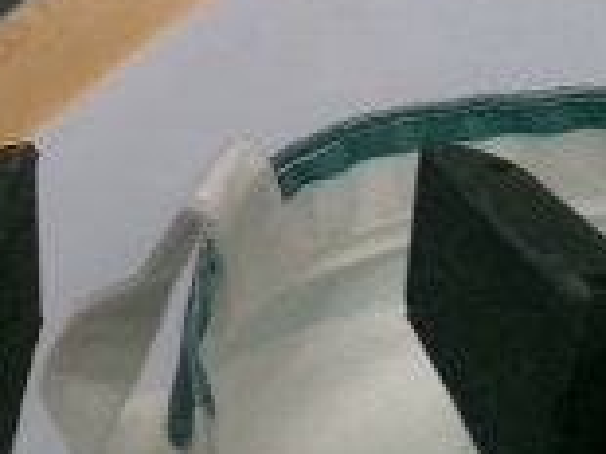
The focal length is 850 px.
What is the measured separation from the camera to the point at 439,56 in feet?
1.069

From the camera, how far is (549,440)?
0.266 ft

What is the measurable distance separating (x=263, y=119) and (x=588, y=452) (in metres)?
0.249

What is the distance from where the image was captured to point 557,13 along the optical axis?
0.329m

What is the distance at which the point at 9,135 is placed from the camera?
1.157 ft

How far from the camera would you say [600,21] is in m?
0.325

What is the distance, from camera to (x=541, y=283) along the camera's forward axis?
8.0cm

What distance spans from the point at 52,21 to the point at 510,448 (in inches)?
13.77

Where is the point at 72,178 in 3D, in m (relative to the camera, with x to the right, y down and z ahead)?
(-0.088, -0.018, 0.316)

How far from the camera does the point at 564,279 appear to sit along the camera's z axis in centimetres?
7.8

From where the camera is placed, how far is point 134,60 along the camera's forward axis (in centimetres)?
34.2

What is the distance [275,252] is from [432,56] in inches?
6.85

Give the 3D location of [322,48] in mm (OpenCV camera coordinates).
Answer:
(7, -70, 334)

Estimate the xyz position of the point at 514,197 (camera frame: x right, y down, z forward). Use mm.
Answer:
(21, -3, 93)

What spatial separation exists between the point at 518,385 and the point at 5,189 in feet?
0.181

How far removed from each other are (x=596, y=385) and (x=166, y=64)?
284mm

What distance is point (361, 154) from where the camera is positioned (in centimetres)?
17.3
